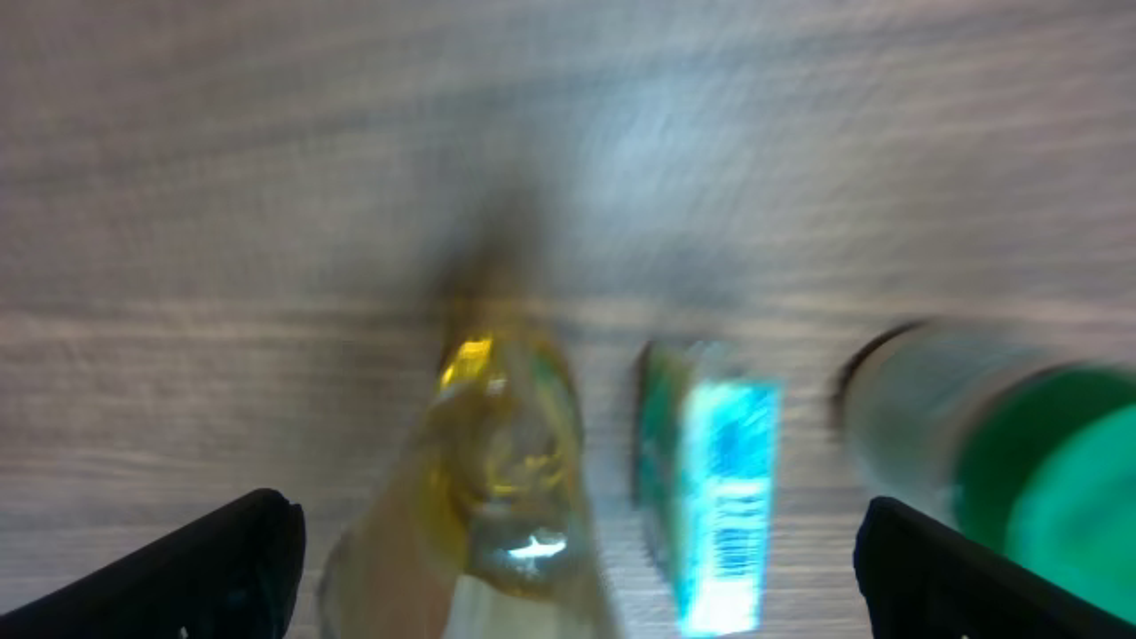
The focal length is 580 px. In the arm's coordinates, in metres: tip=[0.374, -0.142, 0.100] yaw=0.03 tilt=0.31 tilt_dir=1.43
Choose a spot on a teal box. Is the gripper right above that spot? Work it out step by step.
Teal box: at (717, 478)
Spot straight below the gripper: (551, 378)
Gap right in the picture ≈ 0.044 m
Gap up in the picture ≈ -0.016 m
Picture right, in the arm's axes = (cos(yaw), sin(yaw)) = (cos(0.03), sin(0.03)) = (1.000, 0.030)
Picture up, in the arm's axes = (-sin(yaw), cos(yaw)) = (-0.030, 1.000)
Move = gap right × picture right + gap up × picture up = 0.044 × (1.000, 0.030) + (-0.016) × (-0.030, 1.000) = (0.044, -0.015) m
New position = tip + move = (0.374, -0.142) + (0.044, -0.015) = (0.418, -0.157) m
Length of the move = √(0.044² + (-0.015)²) = 0.046 m
Lined up (within 0.02 m)? 0.046 ≥ 0.02, so no
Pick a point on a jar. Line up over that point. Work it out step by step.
Jar: at (1028, 471)
Spot straight below the gripper: (551, 378)
Gap right in the picture ≈ 0.106 m
Gap up in the picture ≈ -0.004 m
Picture right, in the arm's axes = (cos(yaw), sin(yaw)) = (cos(0.03), sin(0.03)) = (1.000, 0.030)
Picture up, in the arm's axes = (-sin(yaw), cos(yaw)) = (-0.030, 1.000)
Move = gap right × picture right + gap up × picture up = 0.106 × (1.000, 0.030) + (-0.004) × (-0.030, 1.000) = (0.106, -0.001) m
New position = tip + move = (0.374, -0.142) + (0.106, -0.001) = (0.480, -0.143) m
Length of the move = √(0.106² + (-0.001)²) = 0.106 m
Lined up before moving (within 0.02 m)? 0.106 ≥ 0.02, so no
